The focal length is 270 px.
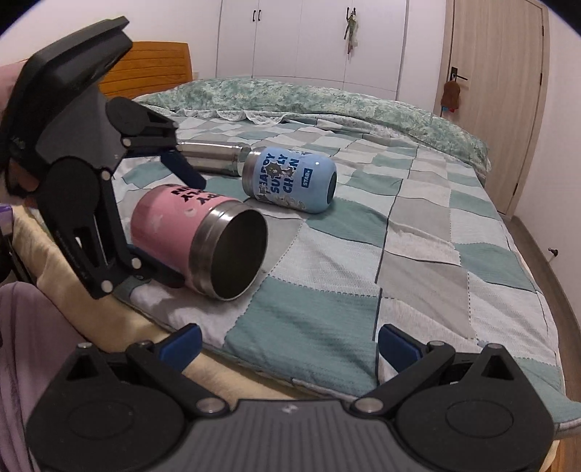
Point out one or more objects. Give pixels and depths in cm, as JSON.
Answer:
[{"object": "steel cup", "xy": [214, 157], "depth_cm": 44.9}, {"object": "blue cup", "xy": [290, 179], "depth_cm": 32.7}, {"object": "wooden headboard", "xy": [153, 68], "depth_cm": 141.4}, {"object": "bedspread", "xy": [417, 236], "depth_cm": 32.4}]

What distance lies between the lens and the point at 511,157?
148.2 centimetres

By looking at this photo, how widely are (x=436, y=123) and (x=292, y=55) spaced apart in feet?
5.32

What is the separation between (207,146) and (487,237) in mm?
498

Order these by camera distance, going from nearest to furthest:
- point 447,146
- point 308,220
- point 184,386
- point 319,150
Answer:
point 184,386 < point 308,220 < point 319,150 < point 447,146

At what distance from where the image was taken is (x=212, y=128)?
85.5 centimetres

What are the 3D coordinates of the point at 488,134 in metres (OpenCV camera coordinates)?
(1.520, -0.984, 1.495)

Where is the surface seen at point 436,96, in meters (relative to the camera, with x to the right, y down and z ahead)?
(1.093, -1.246, 1.536)

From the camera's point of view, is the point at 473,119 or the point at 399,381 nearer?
the point at 399,381

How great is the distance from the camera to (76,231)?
121 millimetres

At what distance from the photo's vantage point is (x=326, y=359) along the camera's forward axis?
0.16m

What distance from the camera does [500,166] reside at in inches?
61.77

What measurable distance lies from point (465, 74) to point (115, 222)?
2.29 meters

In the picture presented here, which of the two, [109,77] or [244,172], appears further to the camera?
[109,77]

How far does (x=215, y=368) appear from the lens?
0.17m

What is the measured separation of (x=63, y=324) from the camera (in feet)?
0.68

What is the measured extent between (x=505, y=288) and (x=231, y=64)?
107.27 inches

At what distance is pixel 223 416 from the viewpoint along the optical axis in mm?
52
